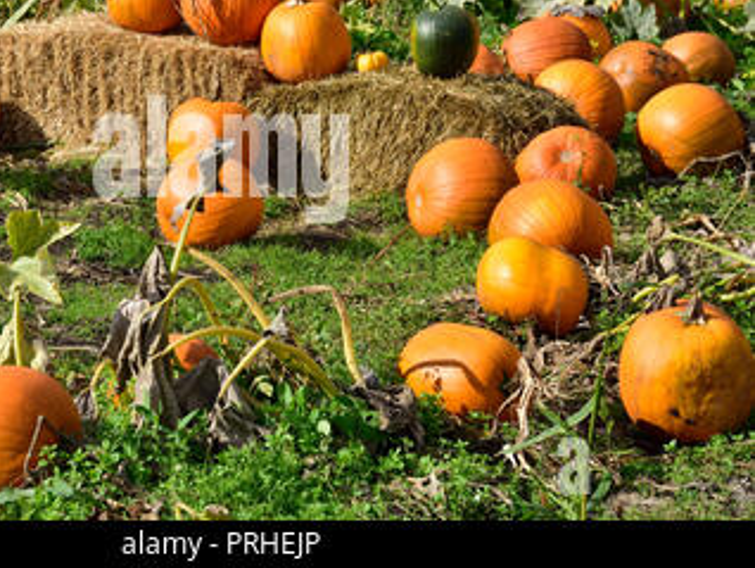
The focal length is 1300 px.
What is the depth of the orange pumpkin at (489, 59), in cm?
719.5
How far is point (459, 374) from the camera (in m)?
4.082
